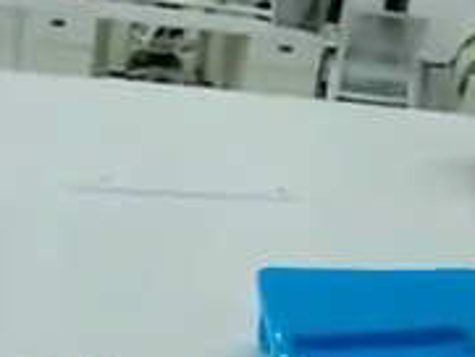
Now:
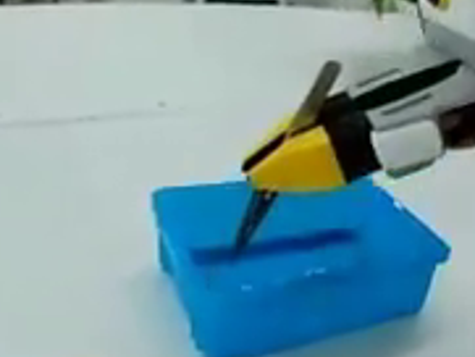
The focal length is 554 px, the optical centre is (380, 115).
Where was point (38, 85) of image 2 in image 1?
[157, 158]
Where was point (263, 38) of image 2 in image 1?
[392, 139]
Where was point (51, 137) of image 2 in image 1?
[164, 209]
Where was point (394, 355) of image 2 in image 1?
out of view
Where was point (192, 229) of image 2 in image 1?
[296, 312]
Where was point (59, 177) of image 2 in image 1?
[167, 247]
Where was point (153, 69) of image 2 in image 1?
[276, 157]
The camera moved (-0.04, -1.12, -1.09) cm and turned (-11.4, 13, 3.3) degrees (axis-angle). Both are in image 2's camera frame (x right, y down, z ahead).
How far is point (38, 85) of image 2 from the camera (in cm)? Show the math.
Same point in image 1: (157, 158)
Lens distortion: too large to triangulate
Estimated depth ≈ 58.8 cm
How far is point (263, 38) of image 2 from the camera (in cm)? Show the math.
Same point in image 1: (392, 139)
Lens distortion: small
Corrected for the turn = (392, 139) rotated by (11.4, -13, -3.3) degrees = (262, 30)
Shift in y = 30 − 38 = -8 px, too small to triangulate
Estimated depth ≈ 99.8 cm
